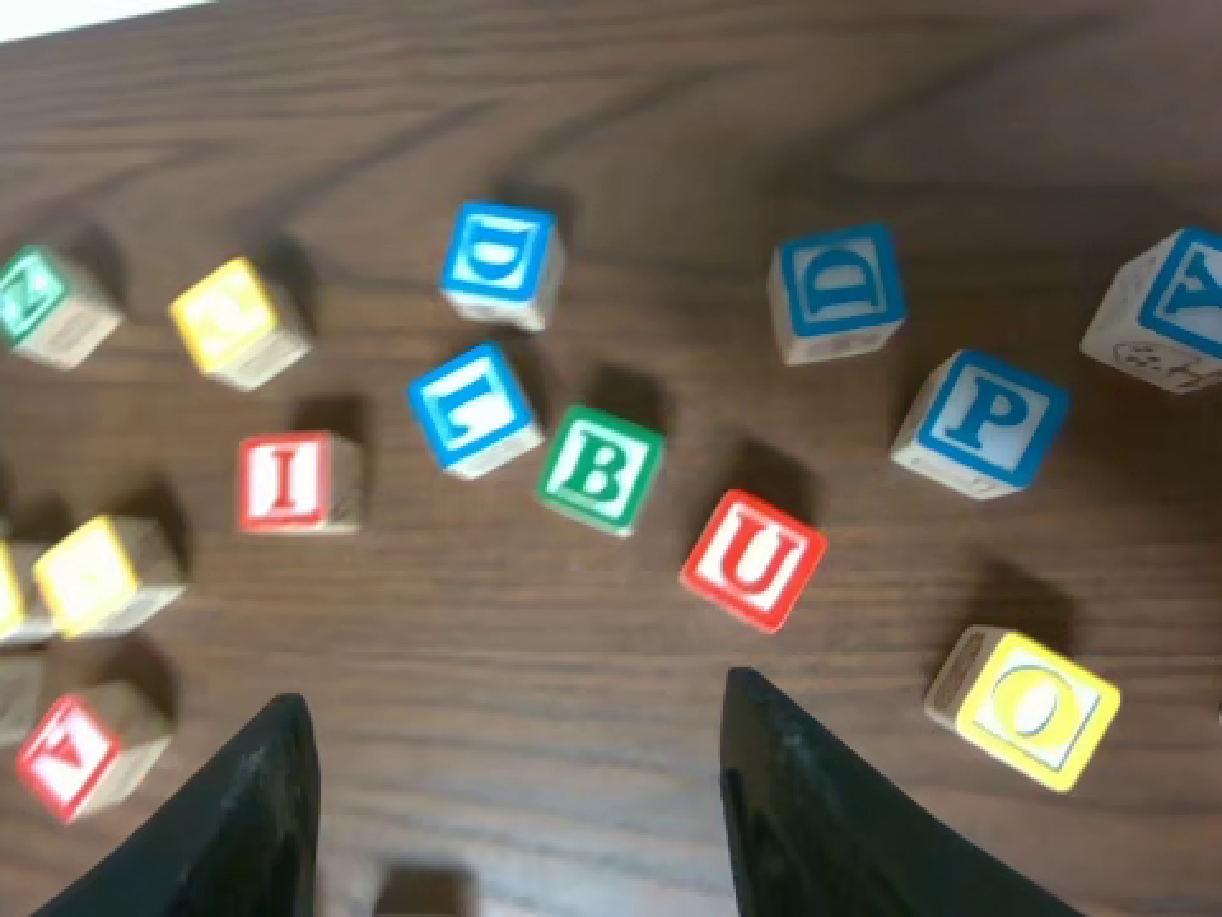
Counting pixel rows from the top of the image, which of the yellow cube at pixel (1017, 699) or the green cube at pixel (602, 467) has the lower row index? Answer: The green cube
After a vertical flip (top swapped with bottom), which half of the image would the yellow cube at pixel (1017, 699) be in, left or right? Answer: Right
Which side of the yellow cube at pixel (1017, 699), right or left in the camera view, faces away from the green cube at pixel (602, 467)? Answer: Right
